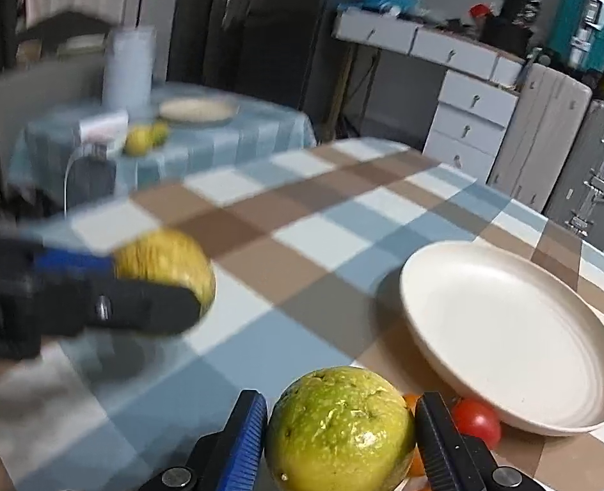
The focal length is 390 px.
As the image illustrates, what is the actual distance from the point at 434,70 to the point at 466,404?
2.592 metres

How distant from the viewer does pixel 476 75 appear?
1736 mm

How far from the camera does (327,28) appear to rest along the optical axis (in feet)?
7.220

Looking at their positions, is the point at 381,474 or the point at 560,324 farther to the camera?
the point at 560,324

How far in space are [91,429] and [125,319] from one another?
0.324 feet

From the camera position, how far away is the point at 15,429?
148mm

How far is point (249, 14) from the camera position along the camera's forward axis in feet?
7.867

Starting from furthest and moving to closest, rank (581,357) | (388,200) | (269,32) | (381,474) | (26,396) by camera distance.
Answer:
(269,32) > (388,200) > (581,357) > (26,396) > (381,474)

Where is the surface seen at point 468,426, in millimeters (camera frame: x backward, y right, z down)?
(-172, 85, 91)

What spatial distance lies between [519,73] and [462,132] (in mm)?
461

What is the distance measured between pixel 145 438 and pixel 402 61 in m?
2.749

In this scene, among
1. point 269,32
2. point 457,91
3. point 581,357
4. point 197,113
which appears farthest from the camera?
point 269,32

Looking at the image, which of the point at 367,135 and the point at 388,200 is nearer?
the point at 388,200

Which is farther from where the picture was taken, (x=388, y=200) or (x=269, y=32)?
(x=269, y=32)

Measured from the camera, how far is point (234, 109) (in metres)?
1.019

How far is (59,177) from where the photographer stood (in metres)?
0.817

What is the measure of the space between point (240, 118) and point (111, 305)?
0.978 meters

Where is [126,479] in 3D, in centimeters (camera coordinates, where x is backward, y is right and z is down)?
(-14.4, -8.5, 10.3)

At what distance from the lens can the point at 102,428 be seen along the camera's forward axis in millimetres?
164

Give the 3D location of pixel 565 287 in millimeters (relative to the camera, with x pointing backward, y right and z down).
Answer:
(-313, 251, 32)

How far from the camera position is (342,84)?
2.518m

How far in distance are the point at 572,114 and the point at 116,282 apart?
2.029 m

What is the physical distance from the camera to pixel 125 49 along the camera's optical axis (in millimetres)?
961
